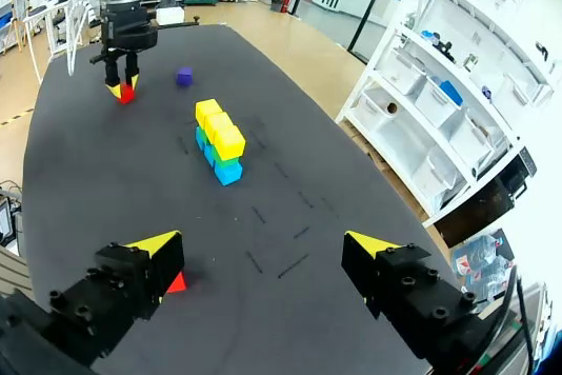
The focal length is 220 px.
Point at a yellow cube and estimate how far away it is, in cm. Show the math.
Position in the image: (229, 142)
Endpoints: (225, 128), (234, 158)
Size in the image = √((234 - 225)² + (158 - 128)²) = 31 px
Physical size ≈ 4.2 cm
Depth = focal length × physical size / size in the image = 220 × 4.2 / 31 = 29.8 cm
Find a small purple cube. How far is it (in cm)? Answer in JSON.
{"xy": [185, 72], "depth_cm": 44.3}
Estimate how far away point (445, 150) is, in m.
1.105
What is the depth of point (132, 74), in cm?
36.4
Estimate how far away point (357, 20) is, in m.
2.882
